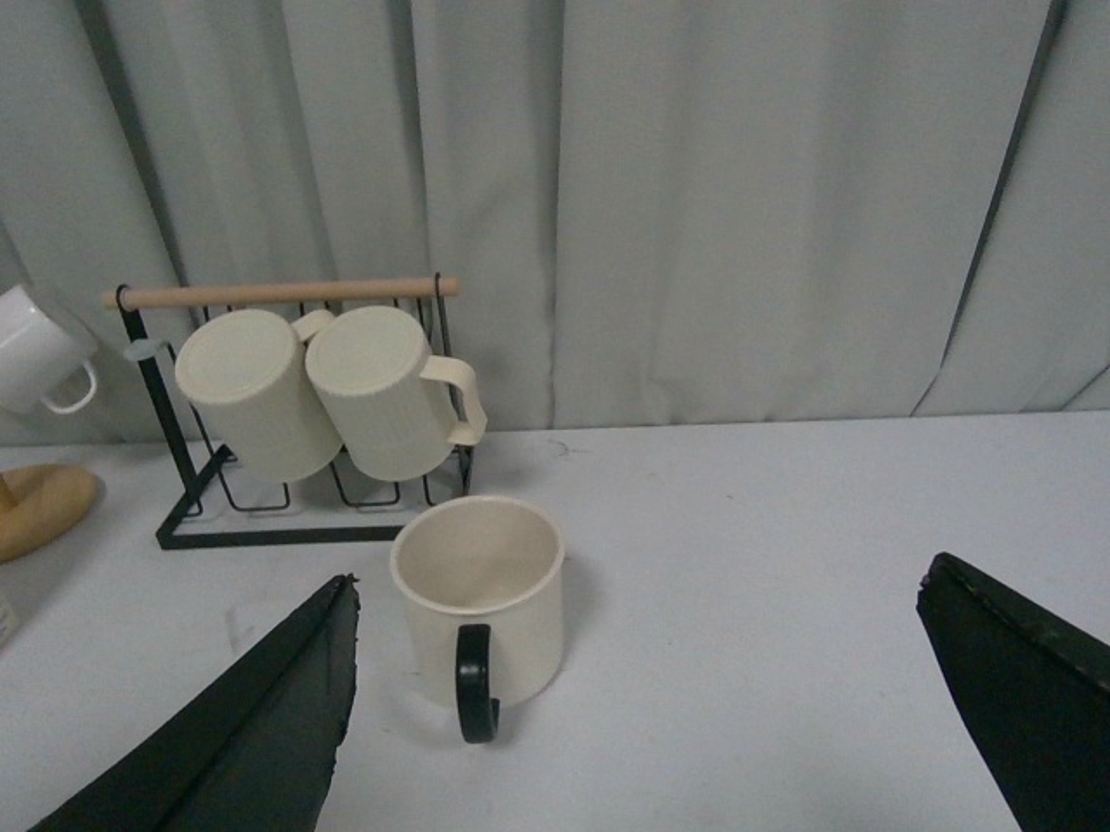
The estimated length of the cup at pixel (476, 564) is 12.0 centimetres.
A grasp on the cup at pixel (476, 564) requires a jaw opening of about 8.0 centimetres.
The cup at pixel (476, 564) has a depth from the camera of 43.6 centimetres.
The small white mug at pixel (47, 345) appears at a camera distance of 47.4 centimetres.
